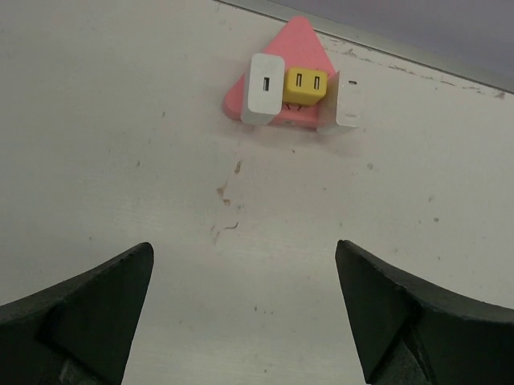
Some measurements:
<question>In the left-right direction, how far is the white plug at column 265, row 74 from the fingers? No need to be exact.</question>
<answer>12 millimetres to the right.</answer>
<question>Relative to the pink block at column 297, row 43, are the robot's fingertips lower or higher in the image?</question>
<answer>Lower.</answer>
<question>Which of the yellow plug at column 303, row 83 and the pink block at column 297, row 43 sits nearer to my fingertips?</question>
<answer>The yellow plug.</answer>
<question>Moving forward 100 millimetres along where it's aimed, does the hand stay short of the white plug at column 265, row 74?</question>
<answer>Yes.</answer>
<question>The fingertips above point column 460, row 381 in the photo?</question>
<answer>Yes.</answer>
